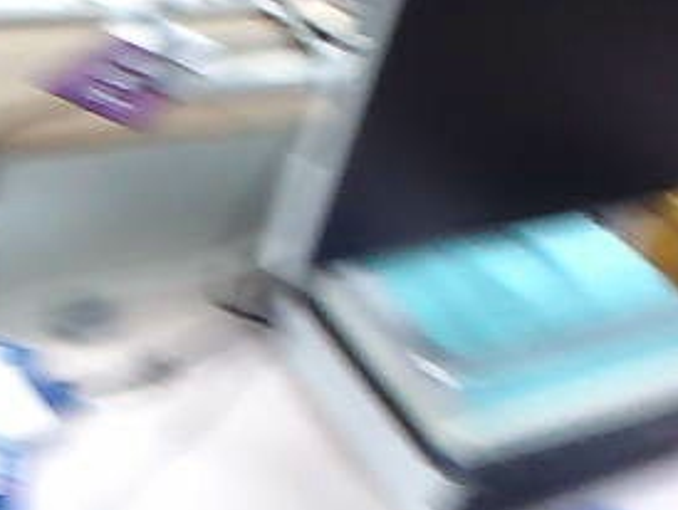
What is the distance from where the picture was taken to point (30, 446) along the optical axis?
727mm

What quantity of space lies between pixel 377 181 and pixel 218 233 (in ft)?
0.81

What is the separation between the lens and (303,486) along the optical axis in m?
0.77

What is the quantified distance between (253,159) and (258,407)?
7.17 inches

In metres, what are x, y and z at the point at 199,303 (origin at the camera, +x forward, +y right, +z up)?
(0.887, -0.111, -0.038)

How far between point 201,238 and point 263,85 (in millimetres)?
153

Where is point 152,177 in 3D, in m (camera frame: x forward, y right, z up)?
(0.773, -0.130, 0.054)

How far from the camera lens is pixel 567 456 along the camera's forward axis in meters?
0.81

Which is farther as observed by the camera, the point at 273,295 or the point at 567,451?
the point at 273,295

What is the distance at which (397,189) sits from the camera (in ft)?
2.13

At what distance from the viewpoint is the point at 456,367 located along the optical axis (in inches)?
29.87

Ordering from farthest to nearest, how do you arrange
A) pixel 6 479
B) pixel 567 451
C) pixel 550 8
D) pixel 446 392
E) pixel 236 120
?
pixel 236 120
pixel 567 451
pixel 446 392
pixel 6 479
pixel 550 8

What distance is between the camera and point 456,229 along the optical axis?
2.323 ft

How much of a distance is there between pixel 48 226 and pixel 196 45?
26.0 centimetres

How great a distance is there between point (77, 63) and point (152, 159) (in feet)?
0.52

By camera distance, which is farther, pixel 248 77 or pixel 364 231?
pixel 248 77

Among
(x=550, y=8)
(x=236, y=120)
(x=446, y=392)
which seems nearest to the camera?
(x=550, y=8)

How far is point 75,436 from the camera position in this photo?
74.5 centimetres

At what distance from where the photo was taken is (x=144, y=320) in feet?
2.82

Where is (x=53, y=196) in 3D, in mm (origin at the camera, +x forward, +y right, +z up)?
(733, -190, 39)

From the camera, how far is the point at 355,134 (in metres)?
0.60

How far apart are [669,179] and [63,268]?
0.43 metres
